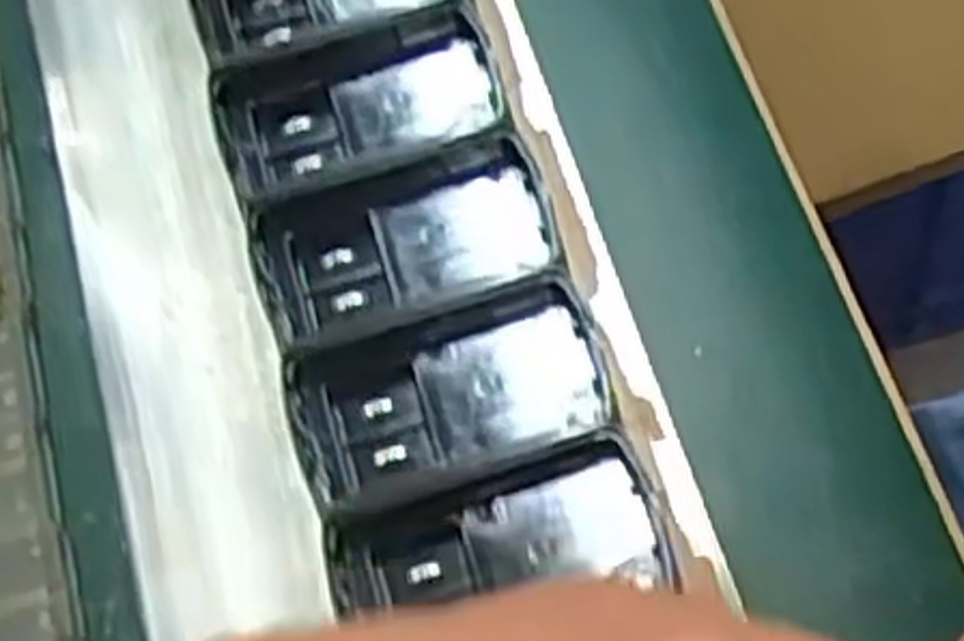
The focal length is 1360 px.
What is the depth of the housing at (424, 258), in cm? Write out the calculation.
Edges: (261, 286), (547, 209)
Physical size ≈ 7.0 cm
Size in pixels = √((547 - 261)² + (286 - 209)²) = 296 px
Depth = focal length × physical size / size in pixels = 1360 × 7.0 / 296 = 32.2 cm
